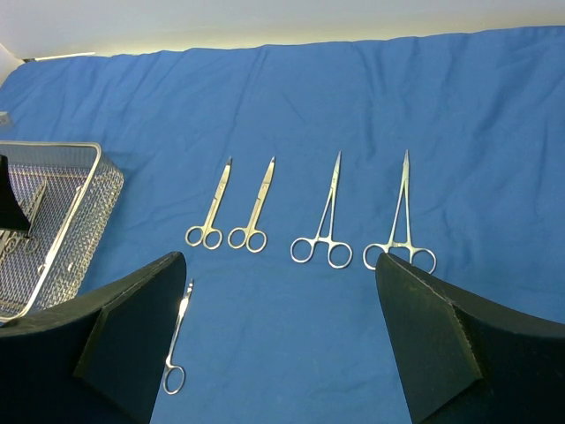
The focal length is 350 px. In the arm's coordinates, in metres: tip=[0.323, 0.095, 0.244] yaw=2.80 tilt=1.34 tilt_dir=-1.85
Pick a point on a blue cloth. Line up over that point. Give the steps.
Blue cloth: pixel (283, 344)
Going straight down, the gripper lands at: (340, 330)
Gap right in the picture ≈ -0.060 m
Gap up in the picture ≈ -0.012 m
Picture right, in the arm's axes = (cos(yaw), sin(yaw)) = (cos(2.80), sin(2.80)) = (-0.942, 0.335)
Picture up, in the arm's axes = (-sin(yaw), cos(yaw)) = (-0.335, -0.942)
Move = gap right × picture right + gap up × picture up = -0.060 × (-0.942, 0.335) + (-0.012) × (-0.335, -0.942) = (0.061, -0.009) m
New position = tip + move = (0.323, 0.095) + (0.061, -0.009) = (0.384, 0.086) m
Distance to move = √(0.061² + (-0.009)²) = 0.062 m
Lined up before the move (within 0.02 m)? 0.062 ≥ 0.02, so no
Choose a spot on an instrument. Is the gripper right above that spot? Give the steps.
Instrument: pixel (319, 238)
Going straight down, the gripper lands at: (340, 330)
Gap right in the picture ≈ -0.016 m
Gap up in the picture ≈ 0.105 m
Picture right, in the arm's axes = (cos(yaw), sin(yaw)) = (cos(2.80), sin(2.80)) = (-0.942, 0.335)
Picture up, in the arm's axes = (-sin(yaw), cos(yaw)) = (-0.335, -0.942)
Move = gap right × picture right + gap up × picture up = -0.016 × (-0.942, 0.335) + 0.105 × (-0.335, -0.942) = (-0.020, -0.104) m
New position = tip + move = (0.323, 0.095) + (-0.020, -0.104) = (0.303, -0.009) m
Distance to move = √((-0.020)² + (-0.104)²) = 0.106 m
Lined up (within 0.02 m)? 0.106 ≥ 0.02, so no
